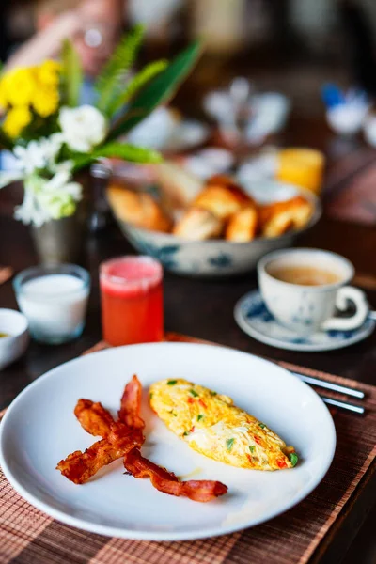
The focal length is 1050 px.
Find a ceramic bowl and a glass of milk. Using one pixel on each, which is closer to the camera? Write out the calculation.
Ceramic bowl: at (210, 250), depth ≈ 108.7 cm
Glass of milk: at (54, 301), depth ≈ 98.3 cm
Depths: 98.3 < 108.7
Closer: glass of milk
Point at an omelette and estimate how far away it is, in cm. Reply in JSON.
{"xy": [219, 426], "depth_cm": 84.0}
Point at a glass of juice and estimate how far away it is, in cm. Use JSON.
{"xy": [132, 300], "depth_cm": 99.1}
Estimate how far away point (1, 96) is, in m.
1.030
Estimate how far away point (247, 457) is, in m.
0.812
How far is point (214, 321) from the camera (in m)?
1.047
